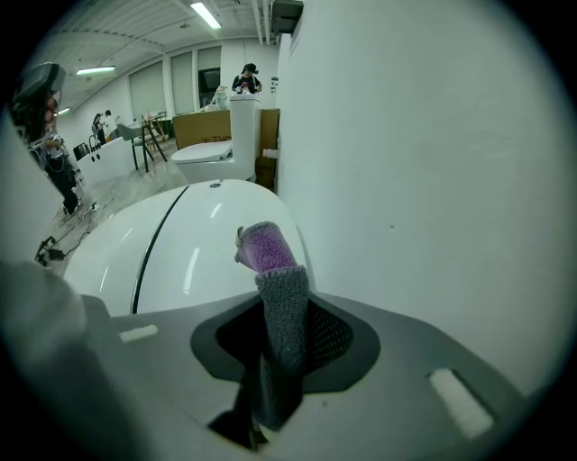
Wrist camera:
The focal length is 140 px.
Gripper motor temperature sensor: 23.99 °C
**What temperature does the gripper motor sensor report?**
The gripper motor sensor reports 23.99 °C.

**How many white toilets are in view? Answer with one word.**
One

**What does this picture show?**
A wide-angle view of a gripper holding a soft fabric item over a glossy white surface, with a white toilet and people in a bright room behind it.

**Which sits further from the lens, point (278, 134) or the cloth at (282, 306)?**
point (278, 134)

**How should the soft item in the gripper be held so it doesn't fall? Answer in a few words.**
With a steady, firm grip.

